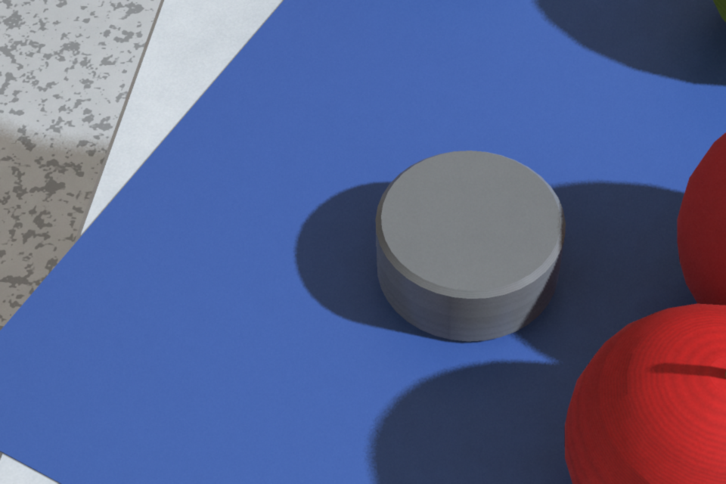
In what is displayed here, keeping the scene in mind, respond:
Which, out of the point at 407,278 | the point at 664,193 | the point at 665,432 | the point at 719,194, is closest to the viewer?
the point at 665,432

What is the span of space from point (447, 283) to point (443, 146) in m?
0.070

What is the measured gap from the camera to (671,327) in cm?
27.0

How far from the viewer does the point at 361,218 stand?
0.359 m

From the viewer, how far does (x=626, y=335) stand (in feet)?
0.906

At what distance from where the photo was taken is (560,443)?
31.3 cm

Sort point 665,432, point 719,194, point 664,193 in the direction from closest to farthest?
point 665,432 → point 719,194 → point 664,193

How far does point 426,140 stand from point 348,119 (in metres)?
0.025

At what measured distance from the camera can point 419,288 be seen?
1.047 feet

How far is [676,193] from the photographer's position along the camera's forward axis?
361 millimetres

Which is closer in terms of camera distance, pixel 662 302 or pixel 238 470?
pixel 238 470

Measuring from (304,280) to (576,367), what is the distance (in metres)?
0.077

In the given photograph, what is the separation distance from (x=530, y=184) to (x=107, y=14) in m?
1.061

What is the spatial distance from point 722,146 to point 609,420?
0.079m

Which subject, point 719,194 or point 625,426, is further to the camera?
point 719,194

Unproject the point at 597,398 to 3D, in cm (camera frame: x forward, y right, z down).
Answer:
(26.9, 5.0, 3.3)

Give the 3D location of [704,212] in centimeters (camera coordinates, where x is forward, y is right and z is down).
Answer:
(29.7, 8.0, -0.7)

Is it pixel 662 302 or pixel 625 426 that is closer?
pixel 625 426

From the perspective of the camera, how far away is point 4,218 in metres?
1.161

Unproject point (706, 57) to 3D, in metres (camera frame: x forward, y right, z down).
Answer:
(0.394, 0.107, -0.057)

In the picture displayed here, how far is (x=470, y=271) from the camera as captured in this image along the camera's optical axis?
31.9cm

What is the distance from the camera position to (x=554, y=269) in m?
0.326

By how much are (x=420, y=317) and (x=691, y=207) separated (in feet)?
0.244
